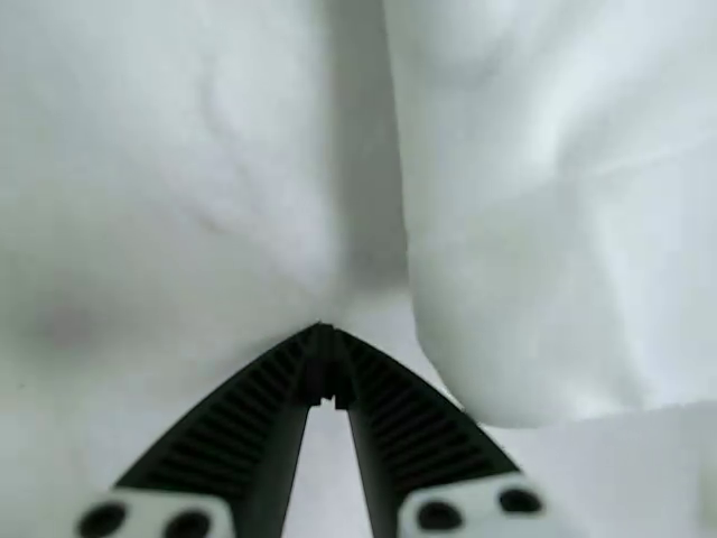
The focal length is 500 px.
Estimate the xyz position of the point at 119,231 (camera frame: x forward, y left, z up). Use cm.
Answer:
(11.4, 5.3, 0.8)

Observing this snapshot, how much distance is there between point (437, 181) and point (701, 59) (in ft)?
0.18

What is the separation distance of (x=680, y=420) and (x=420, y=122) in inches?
3.96

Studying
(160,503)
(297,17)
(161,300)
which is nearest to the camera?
(160,503)

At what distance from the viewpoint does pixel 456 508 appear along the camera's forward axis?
0.247 feet

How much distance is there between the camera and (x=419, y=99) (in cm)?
10.1

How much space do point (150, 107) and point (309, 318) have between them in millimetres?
57

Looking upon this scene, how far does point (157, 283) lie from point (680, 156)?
0.384ft

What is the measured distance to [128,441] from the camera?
134mm

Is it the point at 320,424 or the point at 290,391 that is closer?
the point at 290,391

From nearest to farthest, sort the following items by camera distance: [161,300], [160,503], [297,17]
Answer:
1. [160,503]
2. [297,17]
3. [161,300]

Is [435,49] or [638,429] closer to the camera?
[435,49]

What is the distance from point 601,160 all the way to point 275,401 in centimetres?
8.3

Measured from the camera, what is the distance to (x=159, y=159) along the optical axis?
0.11 meters

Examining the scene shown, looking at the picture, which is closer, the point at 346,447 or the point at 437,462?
the point at 437,462

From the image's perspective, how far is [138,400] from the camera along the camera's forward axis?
0.13 meters

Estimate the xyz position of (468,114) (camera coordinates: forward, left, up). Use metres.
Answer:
(0.102, -0.022, 0.031)

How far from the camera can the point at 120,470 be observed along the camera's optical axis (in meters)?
0.14

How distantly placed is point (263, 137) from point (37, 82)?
0.154 feet

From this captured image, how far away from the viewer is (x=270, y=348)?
0.404 ft

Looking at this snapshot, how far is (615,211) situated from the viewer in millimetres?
109

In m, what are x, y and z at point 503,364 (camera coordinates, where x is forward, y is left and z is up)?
(0.117, -0.034, -0.022)

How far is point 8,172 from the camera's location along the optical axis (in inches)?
4.32
